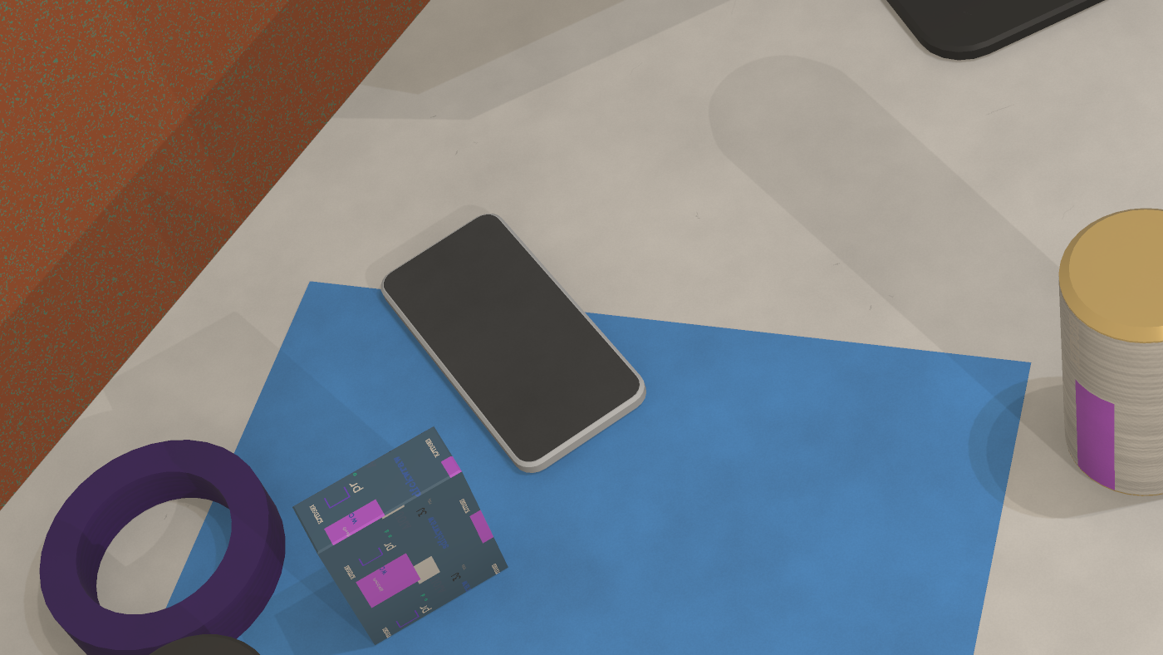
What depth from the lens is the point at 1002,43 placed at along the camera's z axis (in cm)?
102.8

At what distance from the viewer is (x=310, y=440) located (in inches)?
38.52

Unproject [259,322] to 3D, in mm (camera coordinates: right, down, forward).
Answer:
(-165, -3, 1031)

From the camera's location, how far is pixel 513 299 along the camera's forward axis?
39.07 inches

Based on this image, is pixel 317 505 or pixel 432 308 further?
pixel 432 308

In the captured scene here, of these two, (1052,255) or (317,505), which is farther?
(1052,255)

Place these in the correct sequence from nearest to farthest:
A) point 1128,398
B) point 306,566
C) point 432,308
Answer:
point 1128,398 < point 306,566 < point 432,308

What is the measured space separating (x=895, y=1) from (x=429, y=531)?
396mm

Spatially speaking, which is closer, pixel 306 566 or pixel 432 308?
pixel 306 566

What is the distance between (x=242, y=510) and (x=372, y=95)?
0.281 meters

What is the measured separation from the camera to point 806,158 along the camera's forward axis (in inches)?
40.07

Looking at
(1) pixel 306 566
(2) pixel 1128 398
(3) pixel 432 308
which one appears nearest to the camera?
(2) pixel 1128 398

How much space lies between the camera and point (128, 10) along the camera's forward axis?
3.768ft

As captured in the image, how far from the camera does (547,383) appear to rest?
958 mm

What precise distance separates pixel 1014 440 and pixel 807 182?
0.185 meters

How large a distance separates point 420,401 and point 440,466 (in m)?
0.132

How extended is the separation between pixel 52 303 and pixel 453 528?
0.412 m

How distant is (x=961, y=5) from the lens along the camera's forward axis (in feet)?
3.423

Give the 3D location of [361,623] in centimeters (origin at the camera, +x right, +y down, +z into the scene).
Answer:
(-9.7, 13.0, 88.5)

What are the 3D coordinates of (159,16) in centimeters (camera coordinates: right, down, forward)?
(-24.6, -18.1, 117.1)

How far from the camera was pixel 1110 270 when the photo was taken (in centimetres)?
79.0

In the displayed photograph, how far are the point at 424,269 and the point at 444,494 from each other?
19.4 cm

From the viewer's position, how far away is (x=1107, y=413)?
82.1cm
